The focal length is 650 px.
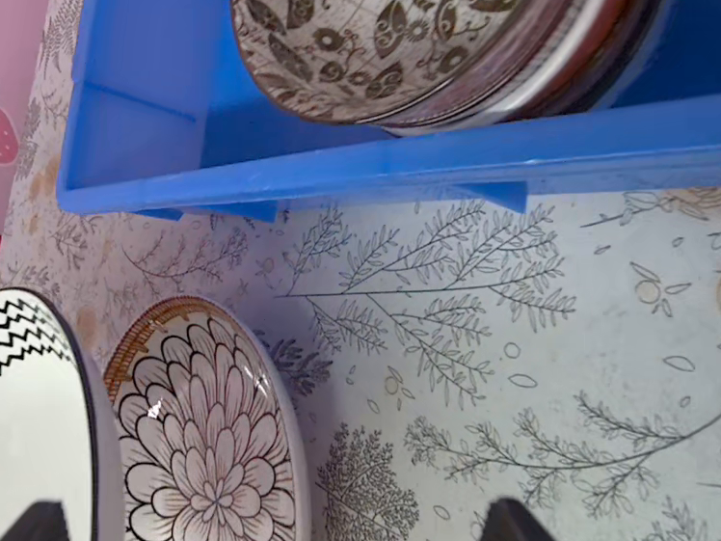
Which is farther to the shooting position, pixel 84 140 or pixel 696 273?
pixel 84 140

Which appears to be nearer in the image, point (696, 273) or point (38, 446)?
point (696, 273)

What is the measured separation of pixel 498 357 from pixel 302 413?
118mm

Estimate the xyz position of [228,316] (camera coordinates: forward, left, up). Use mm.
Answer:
(345, 72, -21)

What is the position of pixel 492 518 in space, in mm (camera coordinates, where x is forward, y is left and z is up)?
(100, -17, -31)

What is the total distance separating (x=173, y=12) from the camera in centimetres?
41.0

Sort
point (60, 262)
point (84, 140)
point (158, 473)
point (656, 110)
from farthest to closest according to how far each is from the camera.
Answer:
point (60, 262), point (158, 473), point (84, 140), point (656, 110)

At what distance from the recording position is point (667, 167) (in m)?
0.158

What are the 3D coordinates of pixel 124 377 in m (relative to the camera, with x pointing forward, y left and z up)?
(0.413, 0.153, -0.063)

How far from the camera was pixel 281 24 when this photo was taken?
0.722 ft

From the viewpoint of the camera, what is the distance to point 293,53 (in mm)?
216

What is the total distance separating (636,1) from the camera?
177mm

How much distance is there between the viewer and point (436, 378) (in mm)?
300

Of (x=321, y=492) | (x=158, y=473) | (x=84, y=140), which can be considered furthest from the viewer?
(x=158, y=473)

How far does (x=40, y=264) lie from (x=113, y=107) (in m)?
0.290

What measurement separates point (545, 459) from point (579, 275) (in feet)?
0.215

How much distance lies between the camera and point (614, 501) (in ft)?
0.817

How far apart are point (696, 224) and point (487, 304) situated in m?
0.083

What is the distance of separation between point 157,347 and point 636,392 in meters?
0.271

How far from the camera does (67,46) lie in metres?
0.638

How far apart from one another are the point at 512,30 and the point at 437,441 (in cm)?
18.2

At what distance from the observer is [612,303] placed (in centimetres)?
25.4

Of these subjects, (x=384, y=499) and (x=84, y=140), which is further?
(x=84, y=140)
